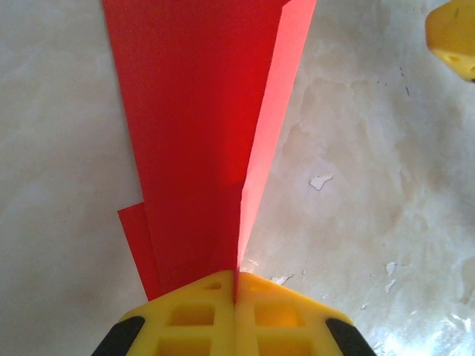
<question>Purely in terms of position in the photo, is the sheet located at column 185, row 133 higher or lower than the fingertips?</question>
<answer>Higher</answer>
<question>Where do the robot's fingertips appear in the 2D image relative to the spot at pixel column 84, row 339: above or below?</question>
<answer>Above</answer>
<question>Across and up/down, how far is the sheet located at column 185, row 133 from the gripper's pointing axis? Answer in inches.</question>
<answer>Left: 0.7 in; up: 1.5 in</answer>
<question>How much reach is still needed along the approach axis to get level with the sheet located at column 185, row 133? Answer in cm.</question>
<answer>3.9 cm</answer>
